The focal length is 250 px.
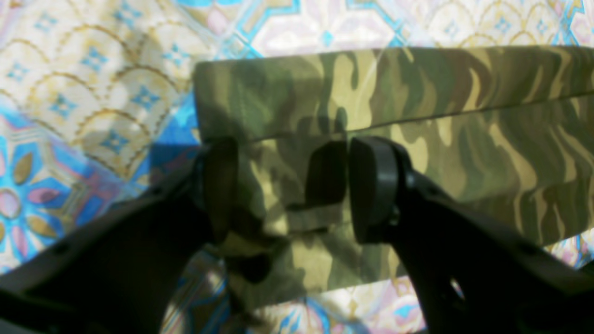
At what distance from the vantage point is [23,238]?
13.4 centimetres

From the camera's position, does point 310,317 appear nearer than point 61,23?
No

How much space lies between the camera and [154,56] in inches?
5.30

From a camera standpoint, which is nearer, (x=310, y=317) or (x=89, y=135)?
(x=89, y=135)

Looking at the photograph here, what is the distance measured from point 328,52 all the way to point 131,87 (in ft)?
0.369

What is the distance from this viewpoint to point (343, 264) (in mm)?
163

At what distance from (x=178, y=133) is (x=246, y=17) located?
0.249 ft

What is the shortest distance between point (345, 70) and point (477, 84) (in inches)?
3.69

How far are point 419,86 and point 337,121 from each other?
0.062 meters

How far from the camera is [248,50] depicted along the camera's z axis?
0.472 ft

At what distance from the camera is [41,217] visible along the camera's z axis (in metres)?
0.134

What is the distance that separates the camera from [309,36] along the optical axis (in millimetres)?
150

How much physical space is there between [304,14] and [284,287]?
165 millimetres

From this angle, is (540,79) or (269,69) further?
(540,79)

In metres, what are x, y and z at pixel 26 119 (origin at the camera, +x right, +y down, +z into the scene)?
(-0.141, -0.025, 0.126)

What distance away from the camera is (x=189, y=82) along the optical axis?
0.458 ft

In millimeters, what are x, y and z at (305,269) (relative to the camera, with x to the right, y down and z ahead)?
(2, 62, 157)

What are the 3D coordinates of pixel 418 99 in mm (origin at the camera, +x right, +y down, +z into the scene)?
(71, -43, 153)

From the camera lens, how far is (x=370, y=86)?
0.483 ft

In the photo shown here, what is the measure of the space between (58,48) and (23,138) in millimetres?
50

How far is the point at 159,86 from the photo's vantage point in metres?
0.137
